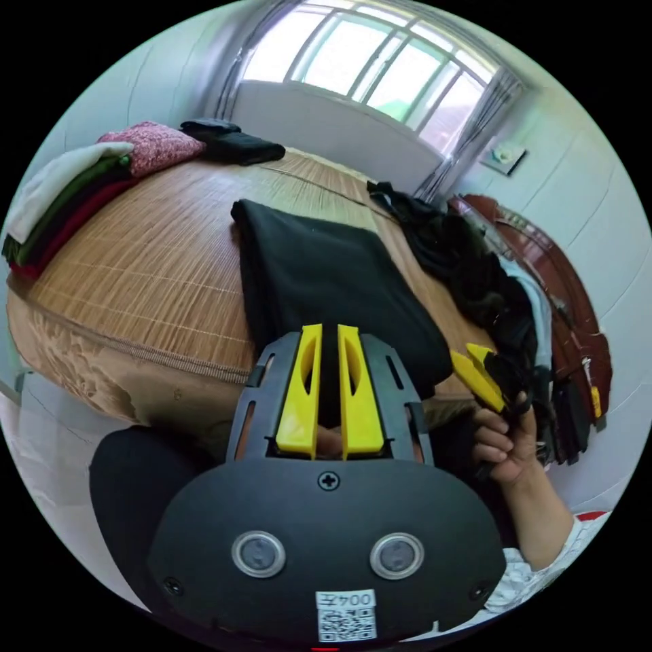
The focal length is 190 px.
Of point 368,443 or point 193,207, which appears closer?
point 368,443

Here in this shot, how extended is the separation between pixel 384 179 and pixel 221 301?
2.75 m

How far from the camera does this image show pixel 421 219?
79.4 cm

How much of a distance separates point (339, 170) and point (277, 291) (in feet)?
4.80

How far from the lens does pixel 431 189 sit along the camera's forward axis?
75.88 inches

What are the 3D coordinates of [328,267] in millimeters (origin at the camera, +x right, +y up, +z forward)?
(-3, 99, 283)

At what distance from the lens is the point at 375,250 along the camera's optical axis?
360 millimetres

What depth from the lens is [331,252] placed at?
306mm

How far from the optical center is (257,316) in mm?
233

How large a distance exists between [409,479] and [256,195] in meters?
0.65

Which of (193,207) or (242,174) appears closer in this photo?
(193,207)

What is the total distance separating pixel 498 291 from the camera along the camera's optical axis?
1.989ft

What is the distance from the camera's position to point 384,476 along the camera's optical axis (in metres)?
0.05

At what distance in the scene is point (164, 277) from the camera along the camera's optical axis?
0.728 feet

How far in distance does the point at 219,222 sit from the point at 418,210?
893mm

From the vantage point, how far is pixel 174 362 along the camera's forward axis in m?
0.18

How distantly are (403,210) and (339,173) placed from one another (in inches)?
23.78

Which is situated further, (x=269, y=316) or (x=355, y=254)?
(x=355, y=254)

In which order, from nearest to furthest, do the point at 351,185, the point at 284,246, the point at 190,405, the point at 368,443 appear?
1. the point at 368,443
2. the point at 190,405
3. the point at 284,246
4. the point at 351,185

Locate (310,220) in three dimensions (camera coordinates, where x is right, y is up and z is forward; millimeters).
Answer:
(-39, 228, 348)

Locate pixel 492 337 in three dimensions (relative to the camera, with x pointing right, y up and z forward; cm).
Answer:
(68.0, -2.1, 63.0)

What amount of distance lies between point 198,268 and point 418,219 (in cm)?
96.5

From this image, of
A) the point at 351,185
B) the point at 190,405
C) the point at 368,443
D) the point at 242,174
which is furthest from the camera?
the point at 351,185
